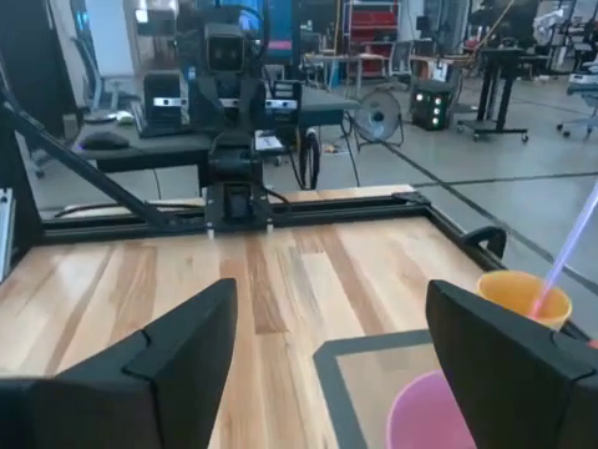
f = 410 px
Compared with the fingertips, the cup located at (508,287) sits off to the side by 21.1 centimeters right.
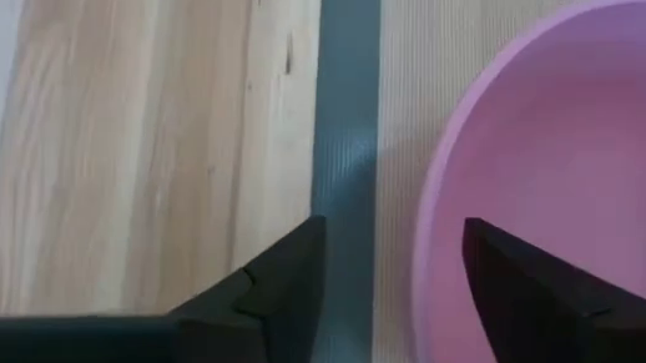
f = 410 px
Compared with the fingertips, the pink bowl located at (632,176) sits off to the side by 8.6 centimeters right.
